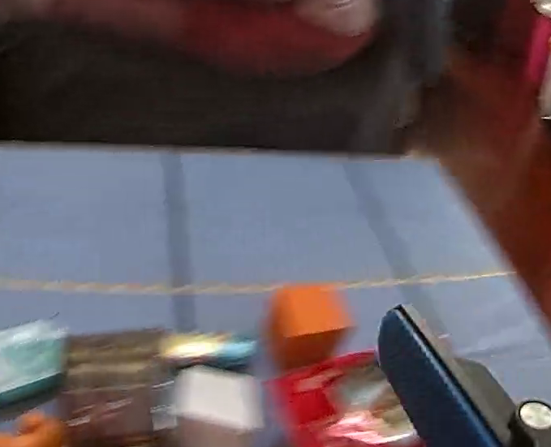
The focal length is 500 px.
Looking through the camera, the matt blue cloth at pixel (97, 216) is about 35.3 cm away.
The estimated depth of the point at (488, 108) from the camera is 189.9 cm.
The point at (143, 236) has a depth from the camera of 34.7 cm.
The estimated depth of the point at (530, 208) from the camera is 141.7 cm.
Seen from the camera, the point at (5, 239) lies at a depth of 31.5 cm.
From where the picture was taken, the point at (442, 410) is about 8.7 cm away.
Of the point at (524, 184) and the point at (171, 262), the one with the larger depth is the point at (524, 184).
